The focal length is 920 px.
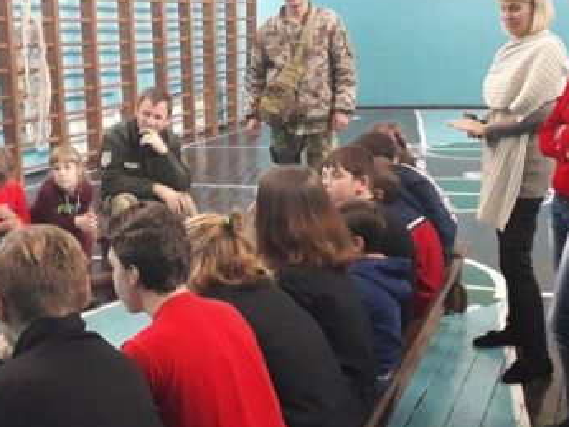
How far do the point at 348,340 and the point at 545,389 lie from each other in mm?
1403

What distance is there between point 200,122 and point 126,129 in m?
5.70

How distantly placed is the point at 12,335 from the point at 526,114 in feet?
6.47

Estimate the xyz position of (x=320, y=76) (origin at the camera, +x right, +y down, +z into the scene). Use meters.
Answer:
(0.16, -0.61, 4.15)

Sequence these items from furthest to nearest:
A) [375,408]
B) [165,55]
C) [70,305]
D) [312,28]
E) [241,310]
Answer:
[165,55]
[312,28]
[375,408]
[241,310]
[70,305]

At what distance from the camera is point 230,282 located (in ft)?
5.69

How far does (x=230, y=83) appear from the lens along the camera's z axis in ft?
34.6

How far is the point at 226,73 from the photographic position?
10460 millimetres

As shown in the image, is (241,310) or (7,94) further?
(7,94)

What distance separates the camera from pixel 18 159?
6.66 metres

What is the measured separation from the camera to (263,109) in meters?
4.21

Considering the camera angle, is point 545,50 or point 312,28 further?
point 312,28

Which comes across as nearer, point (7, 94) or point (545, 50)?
point (545, 50)

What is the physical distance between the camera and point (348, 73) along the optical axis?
4.16 m

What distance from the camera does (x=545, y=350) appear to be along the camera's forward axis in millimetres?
3238

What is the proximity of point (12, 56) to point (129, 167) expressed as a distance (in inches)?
116

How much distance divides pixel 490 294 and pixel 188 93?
5728 mm

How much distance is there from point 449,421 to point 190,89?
22.9 ft

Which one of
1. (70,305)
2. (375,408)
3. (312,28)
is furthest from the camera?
(312,28)

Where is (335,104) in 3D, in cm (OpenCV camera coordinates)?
(22, -49, 419)

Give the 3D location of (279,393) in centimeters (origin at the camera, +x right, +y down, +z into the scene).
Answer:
(-1, 34, 173)

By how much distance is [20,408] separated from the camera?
118 centimetres

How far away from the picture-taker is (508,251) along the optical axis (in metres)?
3.05
